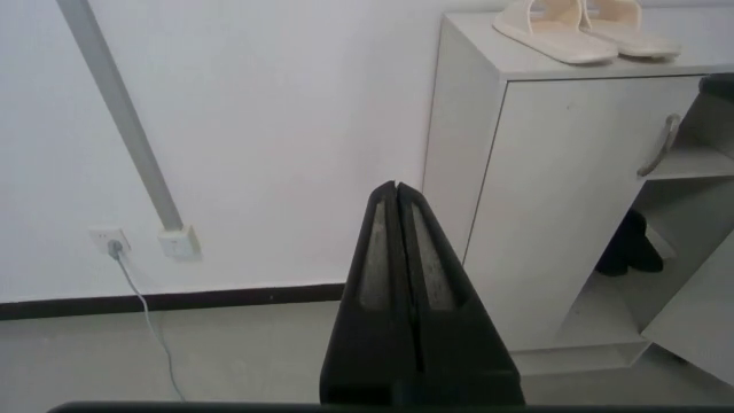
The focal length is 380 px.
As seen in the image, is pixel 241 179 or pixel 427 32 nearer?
pixel 427 32

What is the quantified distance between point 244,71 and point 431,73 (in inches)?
12.53

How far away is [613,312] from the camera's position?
848 mm

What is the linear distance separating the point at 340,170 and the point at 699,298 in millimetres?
709

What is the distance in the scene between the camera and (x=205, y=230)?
2.663 ft

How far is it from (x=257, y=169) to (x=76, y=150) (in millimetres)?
319

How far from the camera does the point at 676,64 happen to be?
0.41m

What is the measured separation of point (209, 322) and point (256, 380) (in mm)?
197

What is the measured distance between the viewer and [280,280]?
0.94 m

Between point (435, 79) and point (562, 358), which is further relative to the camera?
point (562, 358)

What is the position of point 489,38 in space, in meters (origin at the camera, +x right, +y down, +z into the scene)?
(0.161, -0.226, 0.480)

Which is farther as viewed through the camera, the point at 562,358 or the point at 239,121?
the point at 562,358

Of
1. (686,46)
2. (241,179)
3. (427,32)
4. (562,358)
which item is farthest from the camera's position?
(562,358)

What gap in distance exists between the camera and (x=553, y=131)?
0.44 meters

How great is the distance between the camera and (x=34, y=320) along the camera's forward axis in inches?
36.32

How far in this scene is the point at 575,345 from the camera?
2.642 feet

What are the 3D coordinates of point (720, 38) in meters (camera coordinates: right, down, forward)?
(0.507, -0.247, 0.522)

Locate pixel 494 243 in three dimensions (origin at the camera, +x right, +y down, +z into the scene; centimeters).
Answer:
(19.5, 4.7, 55.7)

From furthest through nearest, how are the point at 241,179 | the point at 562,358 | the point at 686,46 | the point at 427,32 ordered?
the point at 562,358 → the point at 241,179 → the point at 427,32 → the point at 686,46

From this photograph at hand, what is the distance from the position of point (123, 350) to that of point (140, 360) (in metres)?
0.05

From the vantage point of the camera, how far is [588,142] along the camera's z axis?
18.02 inches

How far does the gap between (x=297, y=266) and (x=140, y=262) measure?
1.169 ft

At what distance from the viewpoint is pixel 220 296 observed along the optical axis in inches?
36.90
